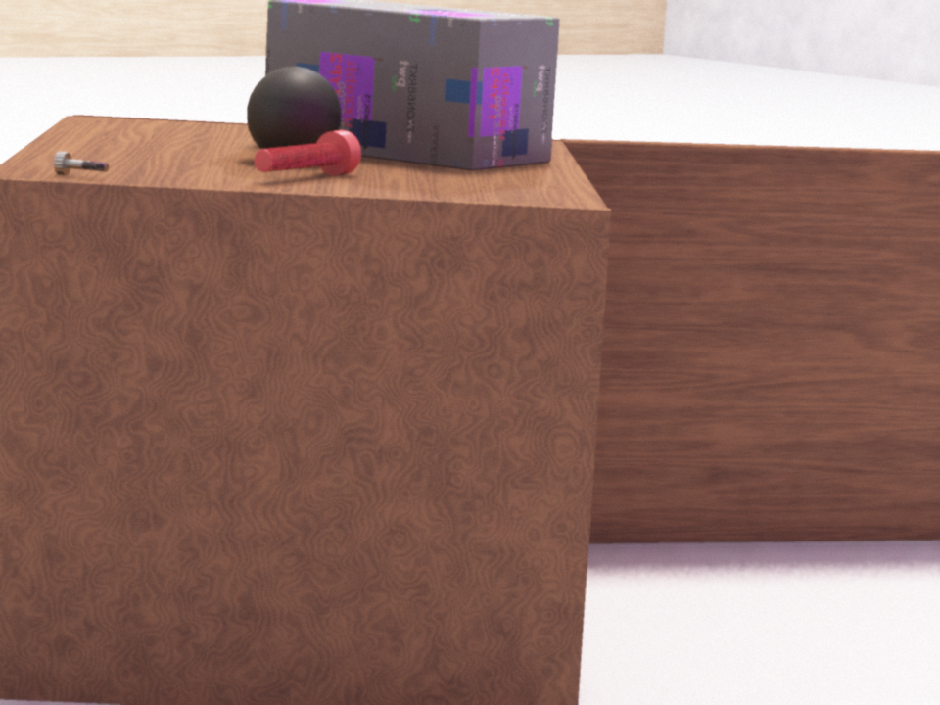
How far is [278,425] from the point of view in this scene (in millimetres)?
1030

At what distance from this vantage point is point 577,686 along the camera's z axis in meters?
1.05

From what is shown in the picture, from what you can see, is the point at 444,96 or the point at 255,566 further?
the point at 444,96

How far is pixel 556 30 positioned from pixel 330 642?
31.6 cm

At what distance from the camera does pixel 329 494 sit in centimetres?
103.6

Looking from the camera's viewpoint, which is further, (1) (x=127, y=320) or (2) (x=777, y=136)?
(2) (x=777, y=136)

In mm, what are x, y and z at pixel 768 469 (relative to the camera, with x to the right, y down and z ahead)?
(162, 63, 1360)

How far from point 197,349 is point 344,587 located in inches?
4.60

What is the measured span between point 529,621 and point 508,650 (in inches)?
0.60

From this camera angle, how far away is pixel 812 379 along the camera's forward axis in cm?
135.6

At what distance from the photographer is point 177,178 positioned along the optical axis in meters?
1.05

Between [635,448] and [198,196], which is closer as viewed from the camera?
[198,196]

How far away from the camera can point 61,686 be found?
1048mm

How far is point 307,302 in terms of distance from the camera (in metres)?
1.02

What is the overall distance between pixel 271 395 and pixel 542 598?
0.14 meters

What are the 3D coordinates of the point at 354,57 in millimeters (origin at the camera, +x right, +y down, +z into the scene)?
(-53, -137, 1164)

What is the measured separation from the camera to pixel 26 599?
1.04m
